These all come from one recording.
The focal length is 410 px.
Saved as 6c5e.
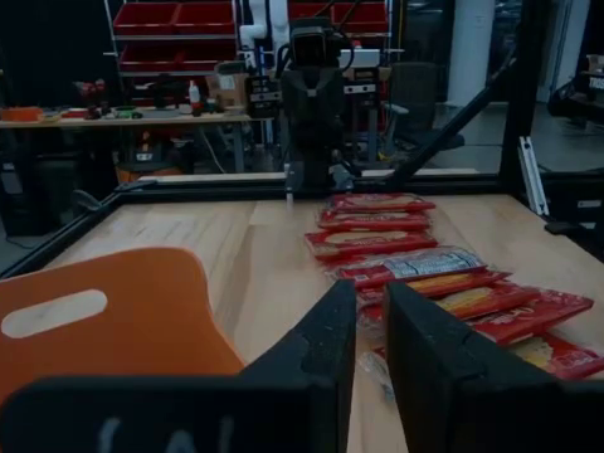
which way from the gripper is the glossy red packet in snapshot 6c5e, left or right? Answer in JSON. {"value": "right"}
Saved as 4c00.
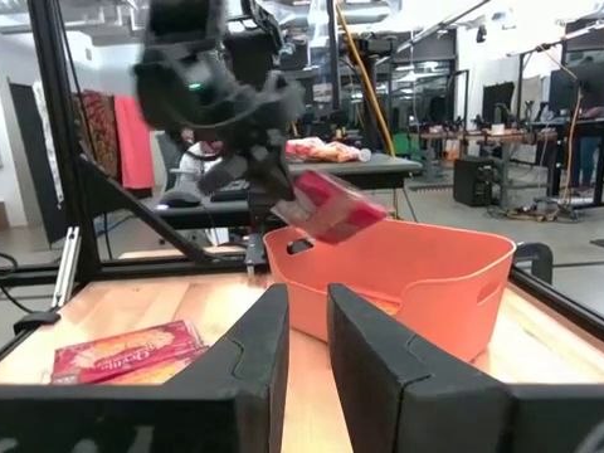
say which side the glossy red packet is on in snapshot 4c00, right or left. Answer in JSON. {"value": "left"}
